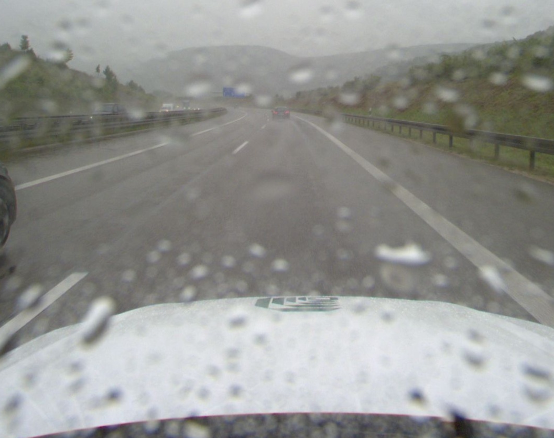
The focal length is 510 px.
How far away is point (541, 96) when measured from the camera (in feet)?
70.7

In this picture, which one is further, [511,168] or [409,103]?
[409,103]

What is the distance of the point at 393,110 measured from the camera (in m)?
46.5

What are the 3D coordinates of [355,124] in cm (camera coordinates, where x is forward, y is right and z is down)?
(3860, 609, -719)

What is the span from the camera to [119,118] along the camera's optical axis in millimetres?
33299

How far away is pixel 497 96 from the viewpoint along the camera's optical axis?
26.7 metres

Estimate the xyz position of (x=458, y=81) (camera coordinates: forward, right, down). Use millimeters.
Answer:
(38692, 14445, -10616)

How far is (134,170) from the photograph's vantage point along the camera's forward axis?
41.9 ft

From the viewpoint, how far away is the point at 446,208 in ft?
24.4

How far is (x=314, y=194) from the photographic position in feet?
29.5

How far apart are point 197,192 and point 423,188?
13.2 ft

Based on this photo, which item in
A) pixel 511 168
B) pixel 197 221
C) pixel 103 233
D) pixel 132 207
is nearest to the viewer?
pixel 103 233

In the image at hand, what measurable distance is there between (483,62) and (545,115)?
692 inches

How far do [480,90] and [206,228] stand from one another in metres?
28.7

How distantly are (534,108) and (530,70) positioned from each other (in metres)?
7.87

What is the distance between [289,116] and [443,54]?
15642 mm

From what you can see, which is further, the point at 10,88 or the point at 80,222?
the point at 10,88

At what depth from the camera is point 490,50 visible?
3474cm

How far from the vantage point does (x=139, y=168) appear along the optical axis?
13.3 m

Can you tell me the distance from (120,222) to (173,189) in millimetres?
2646

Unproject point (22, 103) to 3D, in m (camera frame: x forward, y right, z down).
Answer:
(65.64, -33.15, -14.89)

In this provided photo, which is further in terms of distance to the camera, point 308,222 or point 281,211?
point 281,211

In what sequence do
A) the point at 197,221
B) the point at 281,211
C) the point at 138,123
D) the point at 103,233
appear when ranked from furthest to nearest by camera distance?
the point at 138,123 > the point at 281,211 > the point at 197,221 > the point at 103,233
